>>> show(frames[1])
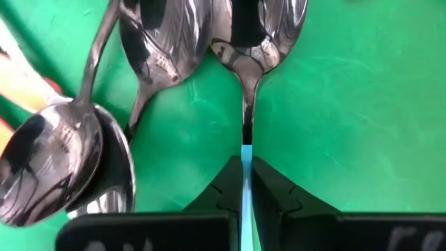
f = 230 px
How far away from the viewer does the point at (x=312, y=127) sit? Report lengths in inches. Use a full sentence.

In this image, the depth of the point at (x=312, y=127) is roughly 3.9 inches.

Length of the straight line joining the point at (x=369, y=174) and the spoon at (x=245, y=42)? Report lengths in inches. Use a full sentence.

The point at (x=369, y=174) and the spoon at (x=245, y=42) sit about 3.1 inches from each other.

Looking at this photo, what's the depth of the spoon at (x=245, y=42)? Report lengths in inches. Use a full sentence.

In this image, the depth of the spoon at (x=245, y=42) is roughly 3.5 inches.

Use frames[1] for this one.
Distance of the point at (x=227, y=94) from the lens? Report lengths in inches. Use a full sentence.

The point at (x=227, y=94) has a depth from the camera of 3.9 inches.

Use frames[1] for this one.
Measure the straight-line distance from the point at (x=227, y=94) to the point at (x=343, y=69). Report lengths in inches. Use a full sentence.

Measured point to point, the point at (x=227, y=94) and the point at (x=343, y=69) are 2.0 inches apart.

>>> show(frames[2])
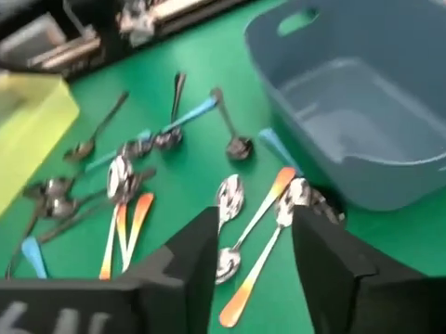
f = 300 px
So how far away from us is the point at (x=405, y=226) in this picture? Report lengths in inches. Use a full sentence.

The point at (x=405, y=226) appears at a camera distance of 12.1 inches.

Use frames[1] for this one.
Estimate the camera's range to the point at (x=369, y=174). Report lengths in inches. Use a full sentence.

The point at (x=369, y=174) lies at roughly 3.9 inches from the camera.

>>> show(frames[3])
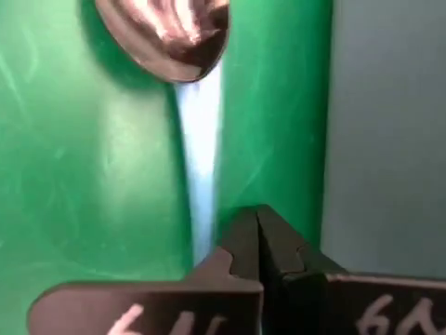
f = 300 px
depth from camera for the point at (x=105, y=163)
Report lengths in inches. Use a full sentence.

The distance between the camera and the point at (x=105, y=163) comes out to 3.5 inches.

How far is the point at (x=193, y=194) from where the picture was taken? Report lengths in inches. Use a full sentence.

The point at (x=193, y=194) lies at roughly 3.9 inches from the camera.

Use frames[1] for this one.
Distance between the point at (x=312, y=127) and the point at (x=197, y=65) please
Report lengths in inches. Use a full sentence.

The segment joining the point at (x=312, y=127) and the point at (x=197, y=65) has a length of 2.2 inches.

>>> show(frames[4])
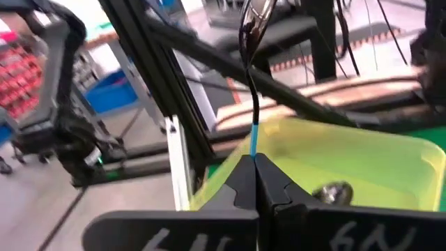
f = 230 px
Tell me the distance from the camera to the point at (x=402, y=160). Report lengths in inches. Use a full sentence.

The z-distance from the camera to the point at (x=402, y=160) is 8.6 inches.

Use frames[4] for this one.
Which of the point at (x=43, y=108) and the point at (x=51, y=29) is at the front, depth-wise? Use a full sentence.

Of the point at (x=43, y=108) and the point at (x=51, y=29), the one in front from the camera's view is the point at (x=43, y=108).

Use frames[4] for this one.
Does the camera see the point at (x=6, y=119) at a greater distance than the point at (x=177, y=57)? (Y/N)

Y

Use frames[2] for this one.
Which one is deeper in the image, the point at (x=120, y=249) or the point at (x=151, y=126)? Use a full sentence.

Measured from the camera, the farther of the point at (x=151, y=126) and the point at (x=120, y=249) is the point at (x=151, y=126).

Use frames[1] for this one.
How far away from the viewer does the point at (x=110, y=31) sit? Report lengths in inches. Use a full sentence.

Relative to the camera, the point at (x=110, y=31) sits at a depth of 3.6 inches.

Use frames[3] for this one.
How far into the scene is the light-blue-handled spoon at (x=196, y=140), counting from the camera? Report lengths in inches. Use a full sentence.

The picture puts the light-blue-handled spoon at (x=196, y=140) at a depth of 3.9 inches.

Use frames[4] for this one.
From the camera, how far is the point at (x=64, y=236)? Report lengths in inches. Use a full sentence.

The point at (x=64, y=236) appears at a camera distance of 61.9 inches.

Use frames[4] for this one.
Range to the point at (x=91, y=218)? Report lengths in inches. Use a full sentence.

The camera depth at the point at (x=91, y=218) is 64.4 inches.

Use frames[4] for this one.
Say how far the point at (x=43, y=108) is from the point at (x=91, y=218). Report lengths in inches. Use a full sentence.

The estimated distance from the point at (x=91, y=218) to the point at (x=43, y=108) is 62.7 inches.

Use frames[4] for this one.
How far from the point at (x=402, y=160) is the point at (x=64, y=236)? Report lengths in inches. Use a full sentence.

The straight-line distance between the point at (x=64, y=236) and the point at (x=402, y=160) is 79.5 inches.

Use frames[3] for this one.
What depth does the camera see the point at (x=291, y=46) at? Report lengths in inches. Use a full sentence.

The point at (x=291, y=46) sits 4.6 inches from the camera.

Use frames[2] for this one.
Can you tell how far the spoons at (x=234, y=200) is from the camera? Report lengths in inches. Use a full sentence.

Along the camera's viewing axis, the spoons at (x=234, y=200) are 14.0 inches out.

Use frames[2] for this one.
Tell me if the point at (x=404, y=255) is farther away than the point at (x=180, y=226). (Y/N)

N

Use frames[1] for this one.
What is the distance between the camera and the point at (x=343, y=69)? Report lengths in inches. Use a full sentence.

Measured from the camera, the point at (x=343, y=69) is 3.8 inches away.

